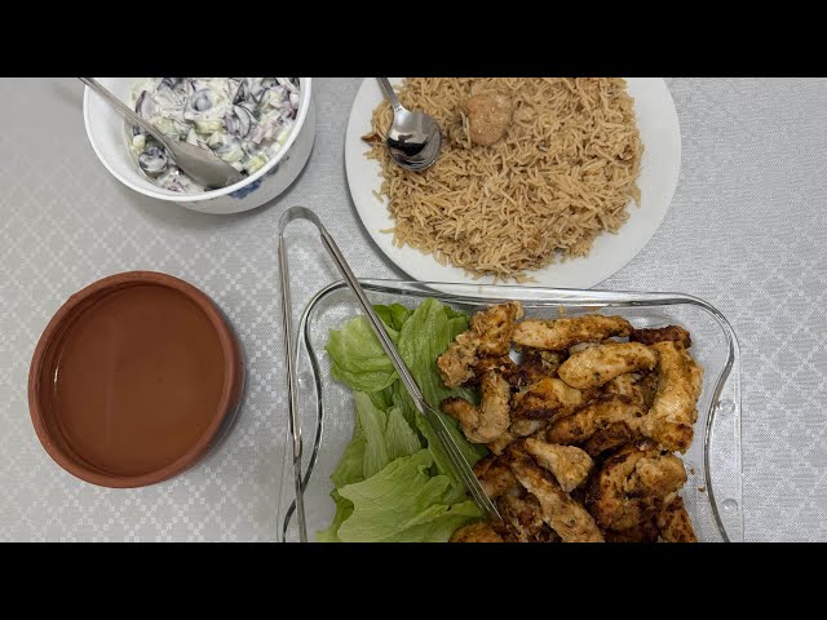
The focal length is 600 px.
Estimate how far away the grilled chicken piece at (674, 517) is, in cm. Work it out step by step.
Opposite edges: (677, 496), (692, 543)
True size ≈ 3.5 cm
Size in the image = √((692 − 677)² + (543 − 496)²) = 49 px
Distance from the camera = focal length × true size / size in the image = 600 × 3.5 / 49 = 42.9 cm
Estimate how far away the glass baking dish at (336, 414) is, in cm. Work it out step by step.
Opposite edges: (300, 409), (742, 409)
True size ≈ 34.0 cm
Size in the image = 742 − 300 = 442 px
Distance from the camera = focal length × true size / size in the image = 600 × 34.0 / 442 = 46.2 cm
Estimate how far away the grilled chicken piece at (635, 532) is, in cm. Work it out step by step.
Opposite edges: (606, 532), (658, 532)
True size ≈ 3.7 cm
Size in the image = 658 − 606 = 52 px
Distance from the camera = focal length × true size / size in the image = 600 × 3.7 / 52 = 42.7 cm
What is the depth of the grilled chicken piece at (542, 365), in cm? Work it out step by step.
Opposite edges: (519, 357), (567, 357)
True size ≈ 3.6 cm
Size in the image = 567 − 519 = 48 px
Distance from the camera = focal length × true size / size in the image = 600 × 3.6 / 48 = 45.0 cm
